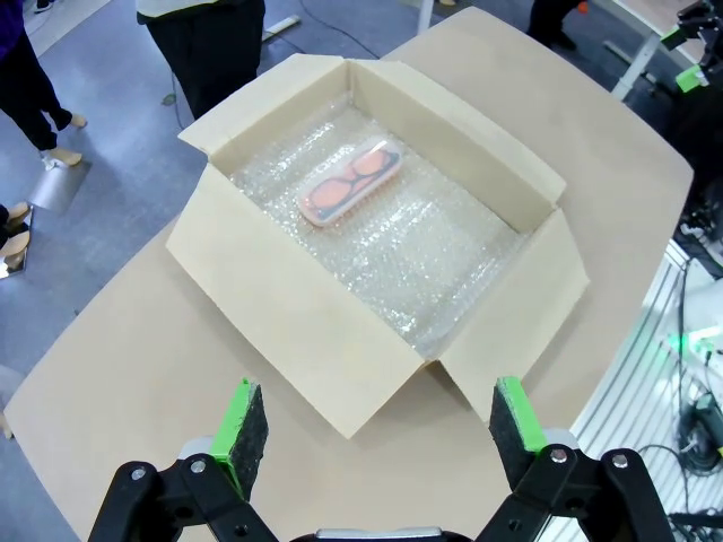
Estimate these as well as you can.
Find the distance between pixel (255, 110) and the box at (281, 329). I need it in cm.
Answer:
Best guess: 30.1 centimeters.
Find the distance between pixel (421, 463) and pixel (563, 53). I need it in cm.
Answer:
Best guess: 250.1 centimeters.
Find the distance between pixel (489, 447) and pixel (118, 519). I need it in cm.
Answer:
Best guess: 46.6 centimeters.
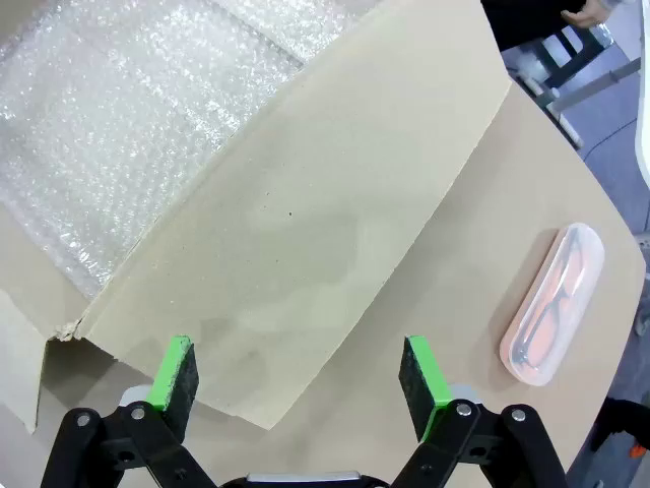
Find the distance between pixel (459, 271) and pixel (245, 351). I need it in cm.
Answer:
Best guess: 18.1 centimeters.
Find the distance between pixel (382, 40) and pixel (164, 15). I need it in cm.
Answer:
Best guess: 18.3 centimeters.
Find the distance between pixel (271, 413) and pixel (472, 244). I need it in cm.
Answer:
Best guess: 20.1 centimeters.
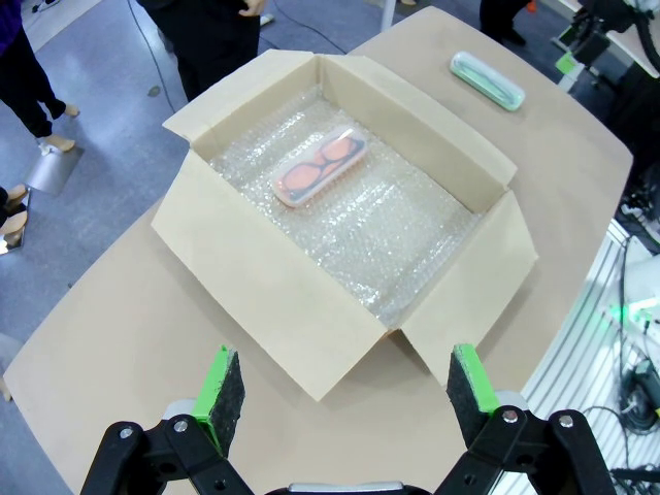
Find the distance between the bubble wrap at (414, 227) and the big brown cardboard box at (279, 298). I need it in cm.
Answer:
Best guess: 22.7 centimeters.
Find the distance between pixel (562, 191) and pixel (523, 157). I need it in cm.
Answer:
Best guess: 9.6 centimeters.
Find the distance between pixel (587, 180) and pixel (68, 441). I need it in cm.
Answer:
Best guess: 99.4 centimeters.
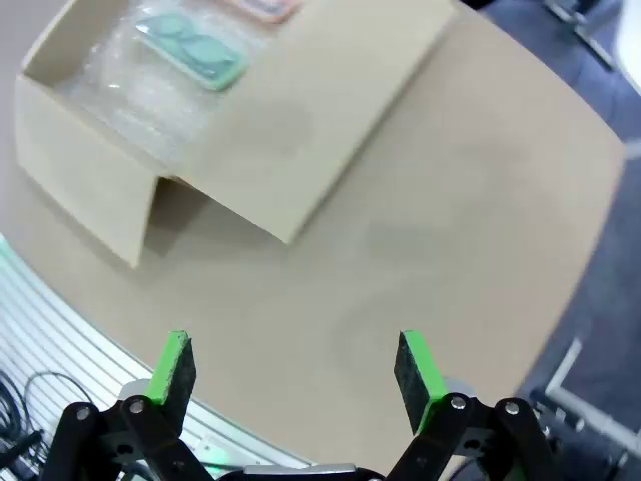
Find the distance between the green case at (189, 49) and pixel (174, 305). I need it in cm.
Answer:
Best guess: 29.6 centimeters.
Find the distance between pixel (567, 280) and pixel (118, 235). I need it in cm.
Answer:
Best guess: 52.9 centimeters.
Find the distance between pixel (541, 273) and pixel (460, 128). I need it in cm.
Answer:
Best guess: 20.3 centimeters.
